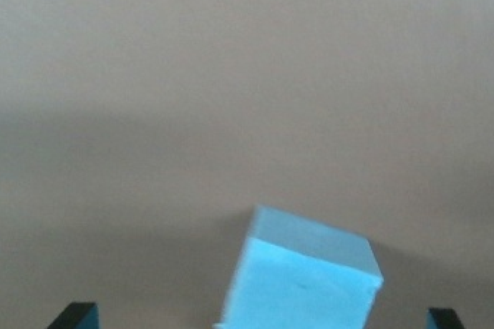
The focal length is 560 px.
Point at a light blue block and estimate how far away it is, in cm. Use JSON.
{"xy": [308, 281], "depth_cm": 23.3}
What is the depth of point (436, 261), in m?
0.29
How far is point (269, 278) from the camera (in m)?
0.23
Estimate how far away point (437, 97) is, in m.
0.28
